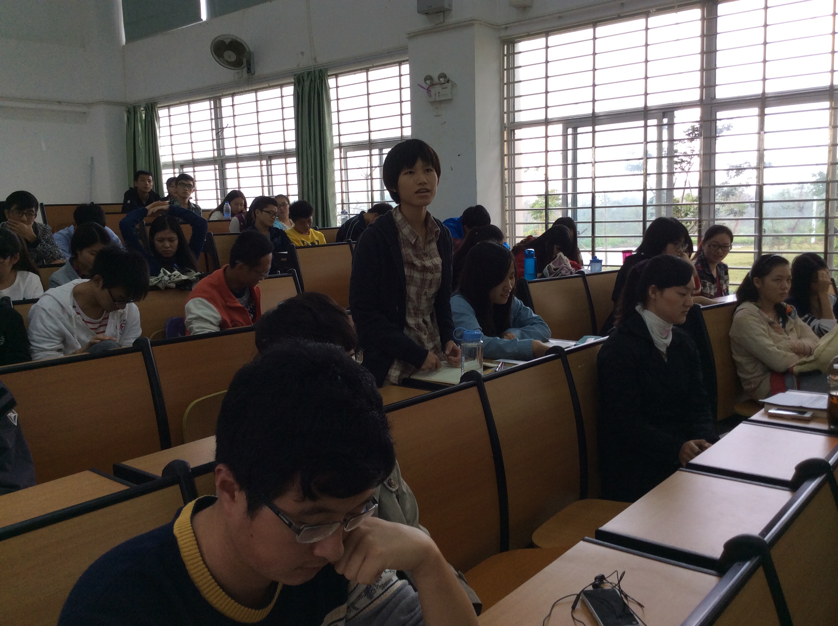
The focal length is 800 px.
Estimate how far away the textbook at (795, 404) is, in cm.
249.2
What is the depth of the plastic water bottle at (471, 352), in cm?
250.3
